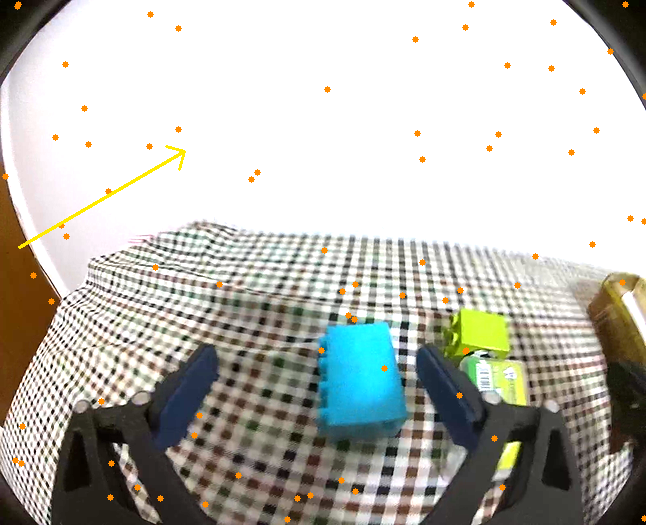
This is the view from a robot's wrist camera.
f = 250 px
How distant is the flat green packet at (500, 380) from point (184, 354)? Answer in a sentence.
The estimated distance from the flat green packet at (500, 380) to point (184, 354) is 20.2 cm.
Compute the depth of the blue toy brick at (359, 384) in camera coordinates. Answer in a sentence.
In camera coordinates, the blue toy brick at (359, 384) has a depth of 10.4 cm.
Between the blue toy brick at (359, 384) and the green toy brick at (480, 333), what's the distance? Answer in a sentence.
The 3D distance between the blue toy brick at (359, 384) and the green toy brick at (480, 333) comes to 8.2 cm.
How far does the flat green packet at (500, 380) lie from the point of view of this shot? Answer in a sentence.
The flat green packet at (500, 380) lies at roughly 9.9 cm from the camera.
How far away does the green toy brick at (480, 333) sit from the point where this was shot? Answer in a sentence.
The green toy brick at (480, 333) appears at a camera distance of 12.2 cm.
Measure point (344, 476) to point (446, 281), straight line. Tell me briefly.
Straight-line distance, point (344, 476) to point (446, 281): 17.4 cm.
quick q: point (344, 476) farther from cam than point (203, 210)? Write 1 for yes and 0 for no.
0
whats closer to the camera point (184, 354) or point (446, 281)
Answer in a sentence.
In the comparison between point (184, 354) and point (446, 281), the closer to the camera is point (184, 354).
